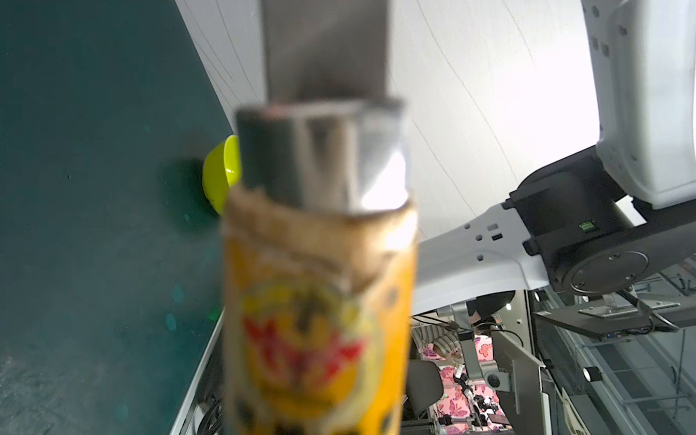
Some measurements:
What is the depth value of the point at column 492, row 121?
About 0.601 metres
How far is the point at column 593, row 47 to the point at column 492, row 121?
About 0.398 metres
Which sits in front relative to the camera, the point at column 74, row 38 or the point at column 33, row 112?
The point at column 33, row 112
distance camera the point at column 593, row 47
About 0.218 metres
